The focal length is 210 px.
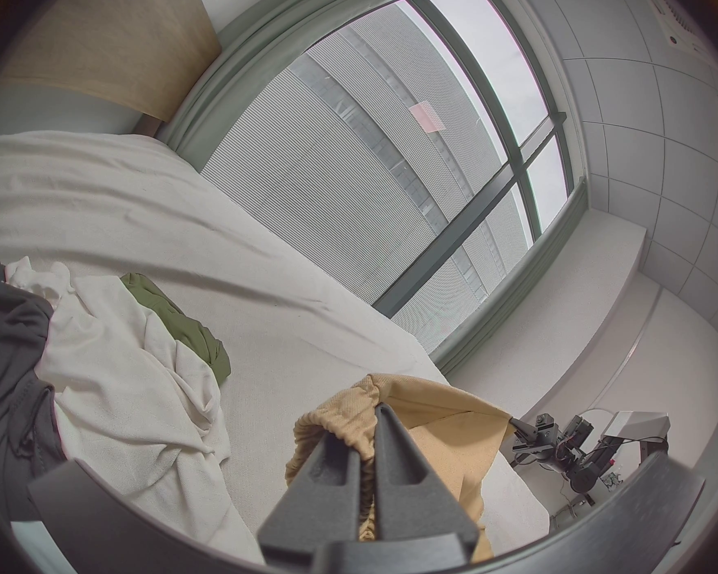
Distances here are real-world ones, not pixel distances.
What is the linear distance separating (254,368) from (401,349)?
821mm

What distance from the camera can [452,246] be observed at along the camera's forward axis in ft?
4.427

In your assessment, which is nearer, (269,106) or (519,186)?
(269,106)

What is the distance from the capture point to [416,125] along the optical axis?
102.4 cm

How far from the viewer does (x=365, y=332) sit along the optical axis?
774 mm

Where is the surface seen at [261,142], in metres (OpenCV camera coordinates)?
(-0.458, -0.682, 0.830)

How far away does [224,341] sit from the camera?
0.850 ft

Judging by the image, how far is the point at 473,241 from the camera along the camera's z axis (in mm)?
1432

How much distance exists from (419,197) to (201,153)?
3.893ft

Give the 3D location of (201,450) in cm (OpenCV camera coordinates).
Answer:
(-12.0, 12.2, 10.9)

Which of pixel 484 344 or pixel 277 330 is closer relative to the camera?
pixel 277 330

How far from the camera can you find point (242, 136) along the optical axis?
30.82 inches

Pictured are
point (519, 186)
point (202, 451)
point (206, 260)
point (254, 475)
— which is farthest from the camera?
point (519, 186)

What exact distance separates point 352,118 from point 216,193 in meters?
0.754

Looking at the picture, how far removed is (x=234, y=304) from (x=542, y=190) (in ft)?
8.049

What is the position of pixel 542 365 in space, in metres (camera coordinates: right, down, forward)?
(1.608, 0.681, 1.400)

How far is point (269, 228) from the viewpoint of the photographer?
1.019 metres

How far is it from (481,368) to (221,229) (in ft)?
7.145

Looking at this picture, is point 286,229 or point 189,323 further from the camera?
point 286,229

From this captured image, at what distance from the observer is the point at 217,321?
27.3 cm

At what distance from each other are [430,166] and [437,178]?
0.095 m

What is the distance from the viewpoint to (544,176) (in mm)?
1412

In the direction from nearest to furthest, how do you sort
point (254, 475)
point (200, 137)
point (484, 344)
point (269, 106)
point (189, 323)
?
point (254, 475) → point (189, 323) → point (200, 137) → point (269, 106) → point (484, 344)
